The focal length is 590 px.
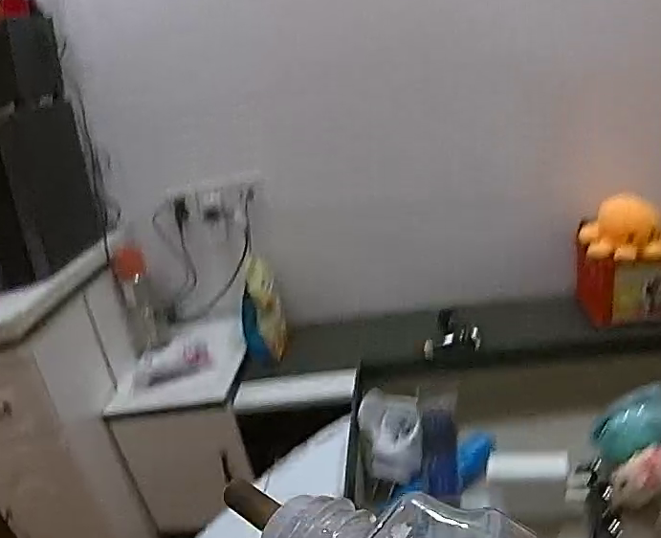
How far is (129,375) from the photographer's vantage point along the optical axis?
129.1 centimetres

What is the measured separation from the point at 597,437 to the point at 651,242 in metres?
0.948

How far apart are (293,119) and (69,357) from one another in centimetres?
70.8

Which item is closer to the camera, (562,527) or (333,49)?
(562,527)

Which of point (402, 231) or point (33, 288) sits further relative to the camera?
point (402, 231)

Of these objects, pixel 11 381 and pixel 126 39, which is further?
pixel 126 39

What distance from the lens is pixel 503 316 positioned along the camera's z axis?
52.62 inches

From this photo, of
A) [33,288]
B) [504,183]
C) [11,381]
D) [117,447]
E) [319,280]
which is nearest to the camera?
[11,381]

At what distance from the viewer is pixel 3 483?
1081mm

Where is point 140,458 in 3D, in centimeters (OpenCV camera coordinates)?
(-43.2, 39.6, 121.3)

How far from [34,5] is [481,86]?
1.050 metres

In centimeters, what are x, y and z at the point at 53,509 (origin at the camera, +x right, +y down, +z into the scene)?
(-61.8, 47.6, 109.9)

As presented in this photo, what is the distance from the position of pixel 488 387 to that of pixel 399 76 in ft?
3.284

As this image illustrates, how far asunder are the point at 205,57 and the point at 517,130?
0.737 metres

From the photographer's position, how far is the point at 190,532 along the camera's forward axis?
1.286 meters

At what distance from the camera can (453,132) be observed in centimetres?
131.7

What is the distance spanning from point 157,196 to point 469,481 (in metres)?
1.224

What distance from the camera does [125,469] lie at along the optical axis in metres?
1.224

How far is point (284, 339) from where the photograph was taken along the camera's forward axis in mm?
1370

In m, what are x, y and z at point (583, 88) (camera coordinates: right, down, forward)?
(0.565, -0.448, 1.251)

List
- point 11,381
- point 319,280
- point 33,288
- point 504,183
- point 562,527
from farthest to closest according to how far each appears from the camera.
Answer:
point 319,280
point 504,183
point 33,288
point 11,381
point 562,527

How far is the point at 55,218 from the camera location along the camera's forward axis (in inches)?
47.25

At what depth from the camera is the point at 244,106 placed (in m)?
1.341
